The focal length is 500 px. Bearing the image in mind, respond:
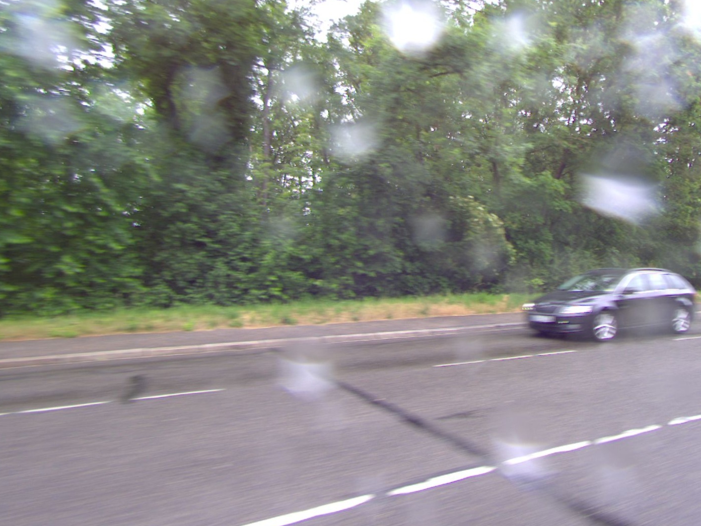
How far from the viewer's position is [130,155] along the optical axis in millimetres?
11624

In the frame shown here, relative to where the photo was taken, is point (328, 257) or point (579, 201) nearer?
point (328, 257)

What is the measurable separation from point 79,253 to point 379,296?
7.32 metres

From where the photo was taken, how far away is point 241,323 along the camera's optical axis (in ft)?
31.9

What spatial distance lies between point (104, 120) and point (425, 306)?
8.73 metres

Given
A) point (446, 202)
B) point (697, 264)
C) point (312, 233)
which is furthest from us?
point (697, 264)

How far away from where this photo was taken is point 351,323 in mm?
10287

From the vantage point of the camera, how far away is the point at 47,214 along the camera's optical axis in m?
13.1

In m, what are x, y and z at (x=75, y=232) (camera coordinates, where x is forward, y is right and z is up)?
(12.43, -6.56, 0.71)

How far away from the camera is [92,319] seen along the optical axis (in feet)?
31.9

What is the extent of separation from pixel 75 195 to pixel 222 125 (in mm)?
4061

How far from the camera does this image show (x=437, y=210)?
16.5 m

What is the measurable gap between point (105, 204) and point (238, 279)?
3725mm

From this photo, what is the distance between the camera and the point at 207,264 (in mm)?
13571

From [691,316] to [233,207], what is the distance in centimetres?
1189

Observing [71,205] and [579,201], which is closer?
[71,205]

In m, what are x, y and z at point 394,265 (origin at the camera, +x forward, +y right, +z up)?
(16.22, 1.45, -0.09)

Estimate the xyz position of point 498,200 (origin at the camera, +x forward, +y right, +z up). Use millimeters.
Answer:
(17907, 5488, 2208)

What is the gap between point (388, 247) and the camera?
51.1 ft

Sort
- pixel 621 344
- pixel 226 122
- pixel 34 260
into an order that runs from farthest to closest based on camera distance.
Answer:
pixel 226 122 > pixel 34 260 > pixel 621 344

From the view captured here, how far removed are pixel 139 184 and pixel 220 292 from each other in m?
3.46

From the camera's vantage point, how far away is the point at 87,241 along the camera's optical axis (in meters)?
12.1

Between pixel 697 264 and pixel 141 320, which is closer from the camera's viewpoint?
pixel 141 320
